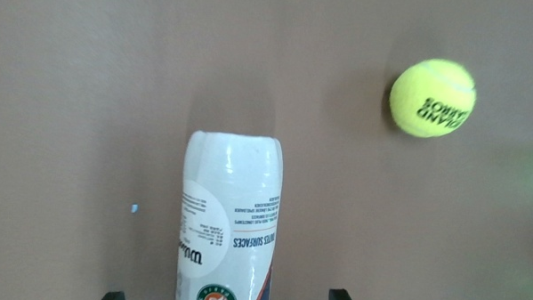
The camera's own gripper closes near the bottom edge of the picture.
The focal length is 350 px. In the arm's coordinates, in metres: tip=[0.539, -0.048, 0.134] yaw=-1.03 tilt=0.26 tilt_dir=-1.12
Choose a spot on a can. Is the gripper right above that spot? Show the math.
Can: at (226, 258)
Going straight down, the gripper lands at: (206, 244)
Error right in the image ≈ 0.014 m
Error up in the image ≈ -0.010 m
Image right, in the arm's axes = (cos(yaw), sin(yaw)) = (cos(-1.03), sin(-1.03)) = (0.515, -0.857)
Image up, in the arm's axes = (-sin(yaw), cos(yaw)) = (0.857, 0.515)
Move = error right × image right + error up × image up = 0.014 × (0.515, -0.857) + (-0.010) × (0.857, 0.515) = (-0.001, -0.017) m
Target = tip + move = (0.539, -0.048) + (-0.001, -0.017) = (0.538, -0.065) m
Length of the move = √((-0.001)² + (-0.017)²) = 0.017 m
Lined up (within 0.02 m)? 0.017 < 0.02, so yes
